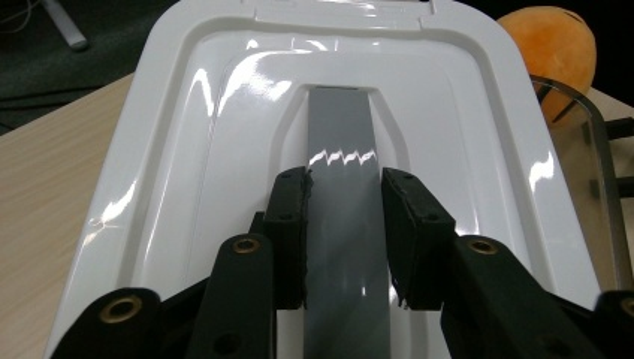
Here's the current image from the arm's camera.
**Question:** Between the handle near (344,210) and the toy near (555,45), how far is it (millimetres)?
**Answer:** The distance is about 343 mm.

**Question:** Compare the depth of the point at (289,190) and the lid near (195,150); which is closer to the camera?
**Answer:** The point at (289,190), I think.

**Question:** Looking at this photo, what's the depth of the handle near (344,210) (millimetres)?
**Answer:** Approximately 98 mm.

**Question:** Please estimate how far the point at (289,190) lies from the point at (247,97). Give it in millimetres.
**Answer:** Looks like 71 mm.

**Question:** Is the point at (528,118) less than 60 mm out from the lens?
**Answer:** no

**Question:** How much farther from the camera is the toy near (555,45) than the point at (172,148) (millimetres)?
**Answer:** The toy near (555,45) is 191 mm farther back.

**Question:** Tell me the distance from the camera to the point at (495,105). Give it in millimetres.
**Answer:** About 142 mm.

